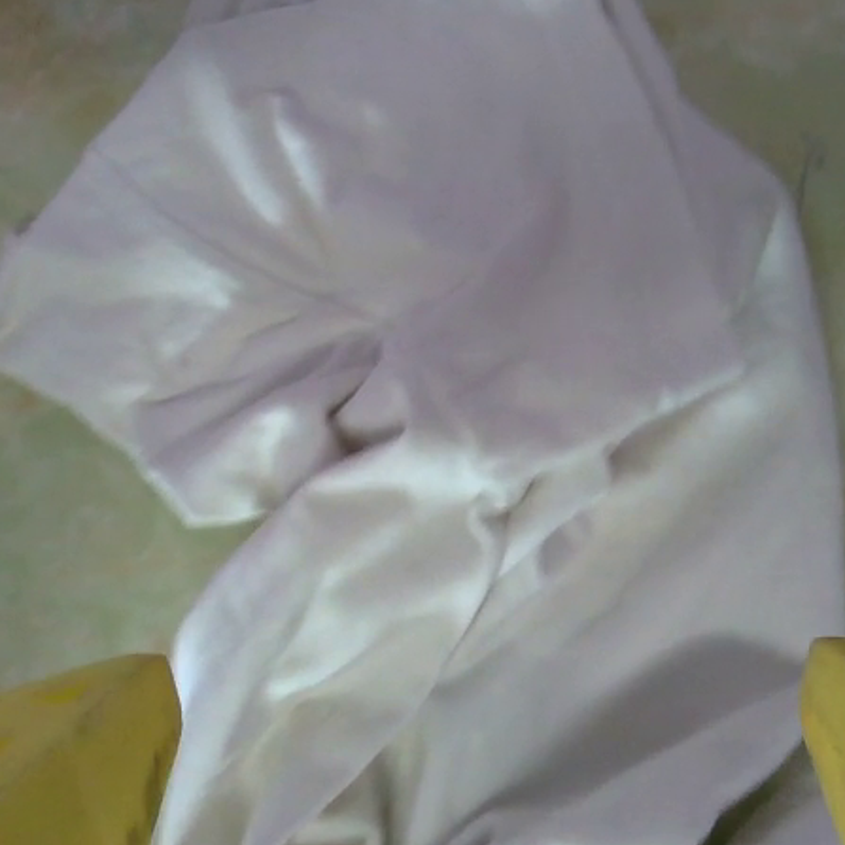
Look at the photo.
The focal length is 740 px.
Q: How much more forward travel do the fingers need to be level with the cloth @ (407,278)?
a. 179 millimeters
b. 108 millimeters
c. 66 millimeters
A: a.
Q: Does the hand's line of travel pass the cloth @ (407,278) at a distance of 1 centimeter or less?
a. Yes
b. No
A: b.
